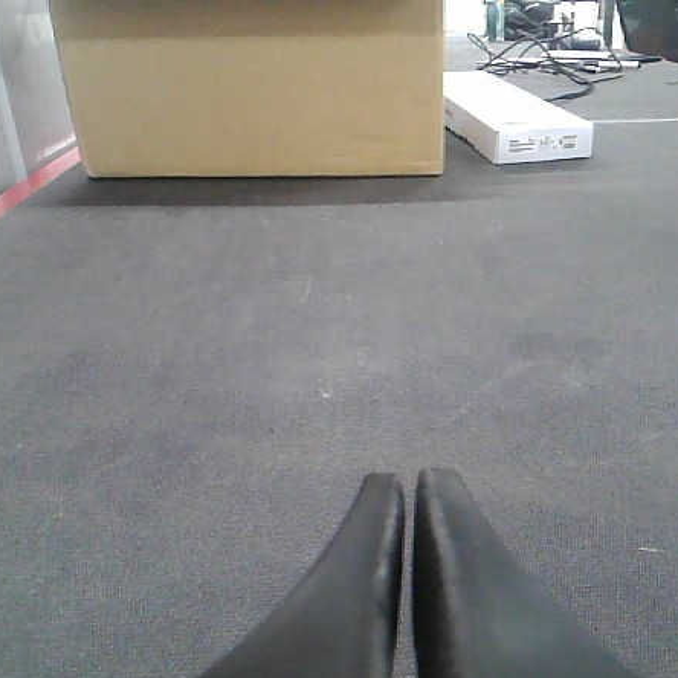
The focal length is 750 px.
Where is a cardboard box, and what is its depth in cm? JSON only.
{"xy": [184, 87], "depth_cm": 80.0}
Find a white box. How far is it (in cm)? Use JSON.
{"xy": [510, 125], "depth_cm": 102.2}
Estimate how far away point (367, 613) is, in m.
0.08
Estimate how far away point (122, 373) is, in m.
0.50
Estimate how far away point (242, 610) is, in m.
0.31
